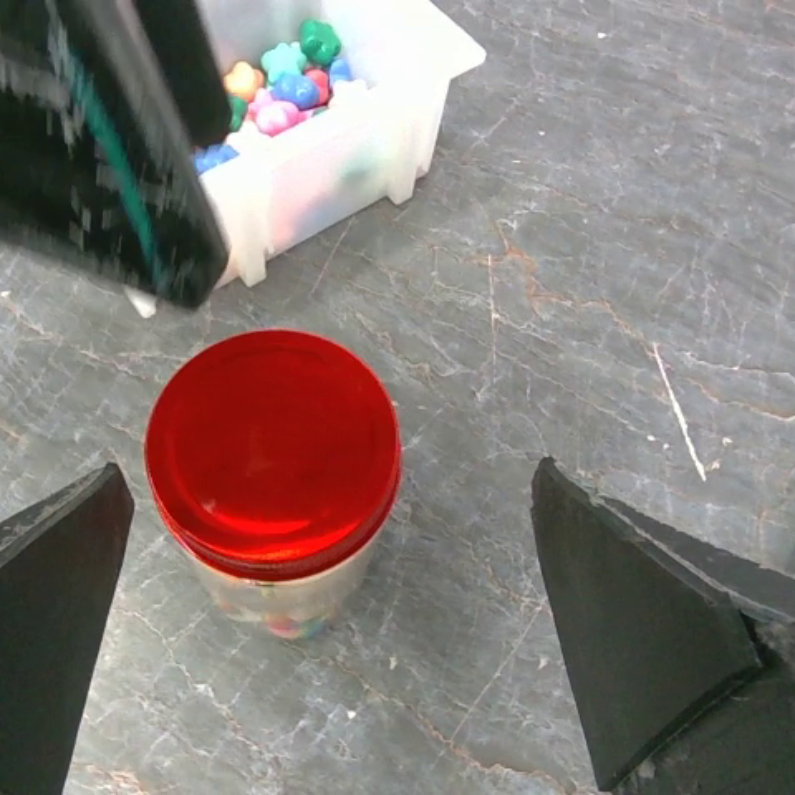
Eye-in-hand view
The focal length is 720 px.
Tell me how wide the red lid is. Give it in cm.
6.1 cm
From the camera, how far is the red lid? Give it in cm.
17.6 cm
